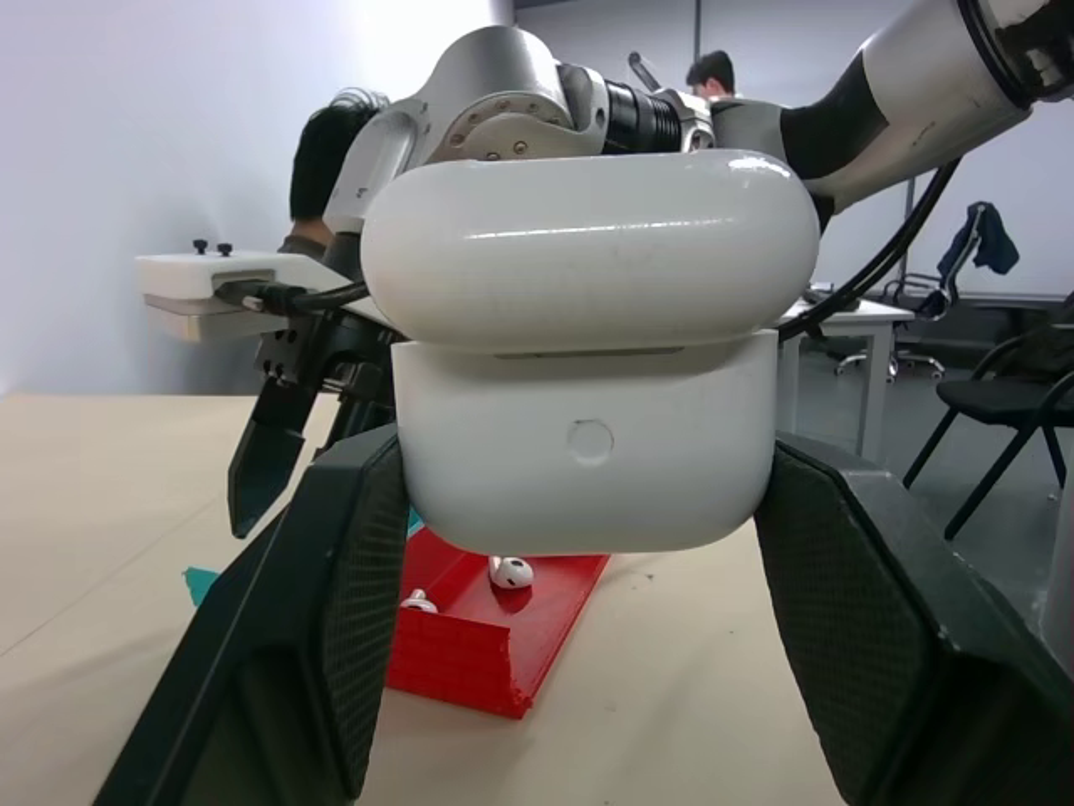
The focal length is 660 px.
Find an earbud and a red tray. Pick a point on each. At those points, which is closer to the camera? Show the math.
Earbud: at (509, 571), depth ≈ 31.7 cm
Red tray: at (482, 654), depth ≈ 23.1 cm
Compare the depths: 23.1 < 31.7
Answer: red tray
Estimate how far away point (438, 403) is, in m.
0.087
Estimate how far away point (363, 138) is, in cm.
26.7
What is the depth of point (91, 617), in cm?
32.2
